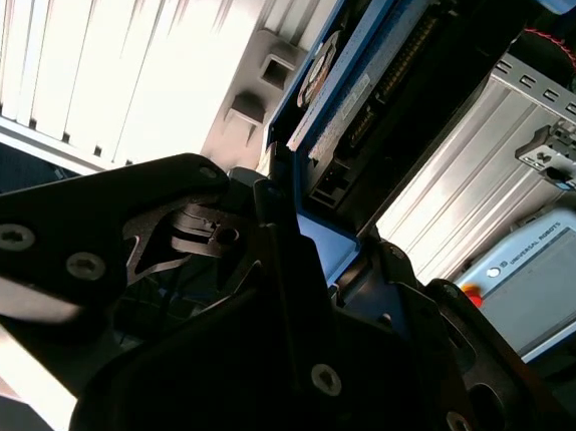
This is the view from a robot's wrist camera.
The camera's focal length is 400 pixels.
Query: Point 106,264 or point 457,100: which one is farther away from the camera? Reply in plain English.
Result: Point 457,100 is the farther one.
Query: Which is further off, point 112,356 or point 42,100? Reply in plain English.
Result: The farther one is point 42,100.
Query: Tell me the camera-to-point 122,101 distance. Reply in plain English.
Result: It's roughly 46.2cm from the lens.
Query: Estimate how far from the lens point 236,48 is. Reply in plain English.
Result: About 42.7cm from the camera.
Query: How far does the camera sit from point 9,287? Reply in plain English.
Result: Approximately 6.3cm.
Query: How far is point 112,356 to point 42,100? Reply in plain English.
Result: They're about 49.7cm apart.
